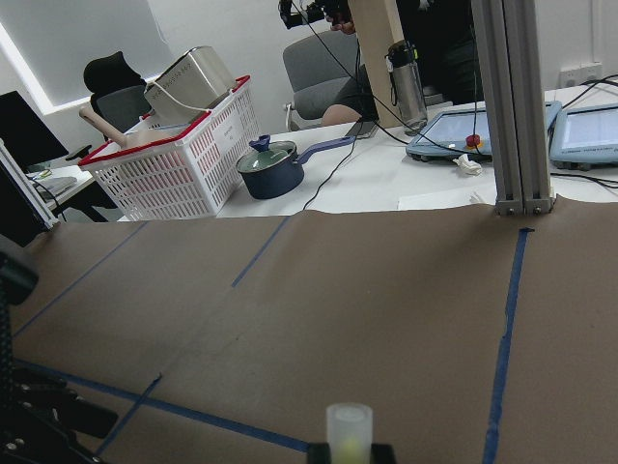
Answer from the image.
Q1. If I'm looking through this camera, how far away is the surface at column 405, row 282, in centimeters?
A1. 57.0 cm.

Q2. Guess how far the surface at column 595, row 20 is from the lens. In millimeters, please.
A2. 1943 mm.

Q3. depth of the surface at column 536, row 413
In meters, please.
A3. 0.378 m.

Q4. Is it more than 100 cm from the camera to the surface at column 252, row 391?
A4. Nope.

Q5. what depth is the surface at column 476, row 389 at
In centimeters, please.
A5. 41.6 cm.

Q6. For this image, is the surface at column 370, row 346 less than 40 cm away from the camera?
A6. Nope.

